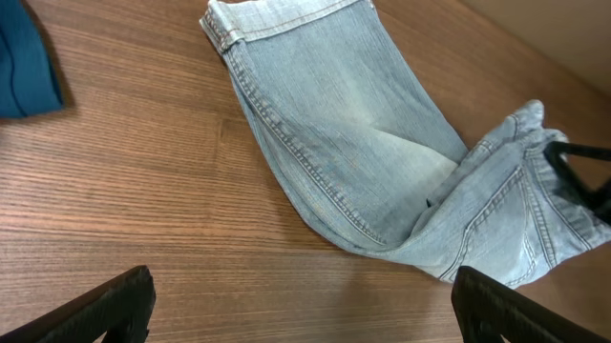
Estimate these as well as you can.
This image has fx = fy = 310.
viewer distance to the denim at x=425, y=204 = 13 in
the denim at x=425, y=204 horizontal side vs hand = right
